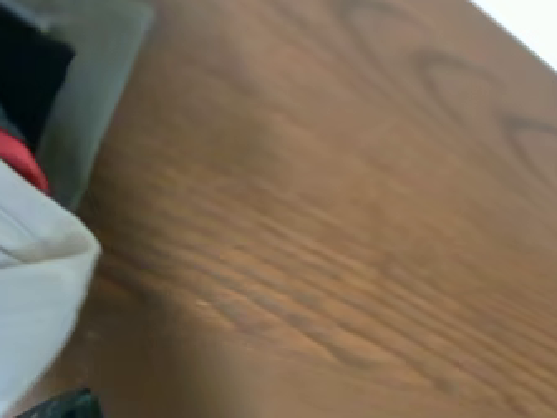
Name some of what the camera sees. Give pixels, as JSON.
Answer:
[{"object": "red band", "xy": [15, 160]}]

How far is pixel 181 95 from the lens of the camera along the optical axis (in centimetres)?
33.4

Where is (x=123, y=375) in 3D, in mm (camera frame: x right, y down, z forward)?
(-79, 86, 289)

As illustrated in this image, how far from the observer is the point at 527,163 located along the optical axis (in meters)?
0.485

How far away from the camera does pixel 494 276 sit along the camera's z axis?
433mm

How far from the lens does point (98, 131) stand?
0.281 metres

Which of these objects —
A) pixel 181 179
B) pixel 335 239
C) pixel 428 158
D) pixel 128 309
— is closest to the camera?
pixel 128 309

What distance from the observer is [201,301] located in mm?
315

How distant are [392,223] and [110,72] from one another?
0.702 feet

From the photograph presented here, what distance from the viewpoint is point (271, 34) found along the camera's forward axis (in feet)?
1.227

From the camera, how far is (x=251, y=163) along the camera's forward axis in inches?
13.68

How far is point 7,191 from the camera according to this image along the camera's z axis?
0.201 metres

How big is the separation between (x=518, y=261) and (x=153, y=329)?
317 millimetres

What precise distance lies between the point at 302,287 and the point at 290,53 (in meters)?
0.161

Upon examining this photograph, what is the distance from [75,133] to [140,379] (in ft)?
0.421

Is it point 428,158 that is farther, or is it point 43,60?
point 428,158

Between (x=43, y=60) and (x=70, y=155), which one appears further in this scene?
(x=70, y=155)

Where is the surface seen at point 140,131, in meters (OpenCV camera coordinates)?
(-0.076, -0.043, 0.318)
